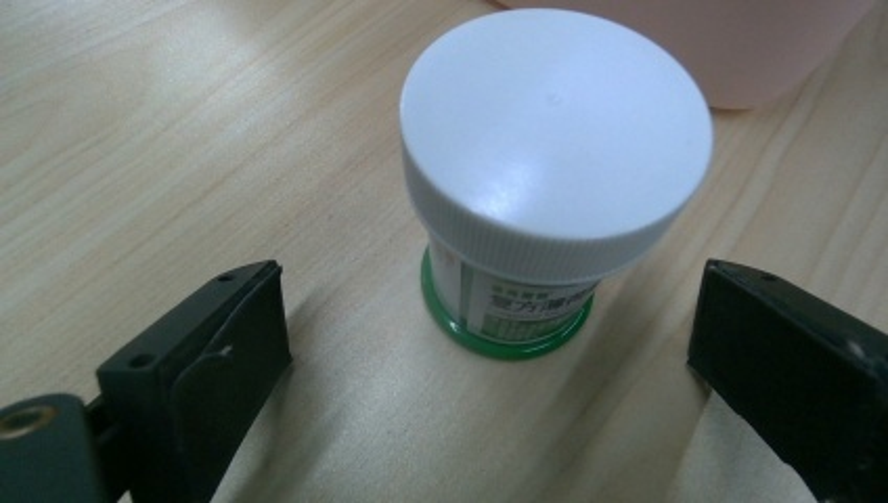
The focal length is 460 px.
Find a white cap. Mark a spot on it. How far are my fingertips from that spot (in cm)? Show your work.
Where the fingertips would meet: at (482, 282), depth ≈ 11.4 cm
White cap: at (556, 126), depth ≈ 5.8 cm
Ahead = object depth - fingertip depth = 5.8 - 11.4 = -5.6 cm
Right of the fingertips ≈ 0.5 cm
Down from the fingertips ≈ -2.3 cm
Straight-line distance = √(ahead² + right² + down²) = √((-5.6)² + 0.5² + (-2.3)²) = 6.1 cm
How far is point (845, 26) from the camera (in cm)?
10.6
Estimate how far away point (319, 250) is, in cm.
11.0
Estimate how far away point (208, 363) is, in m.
0.062
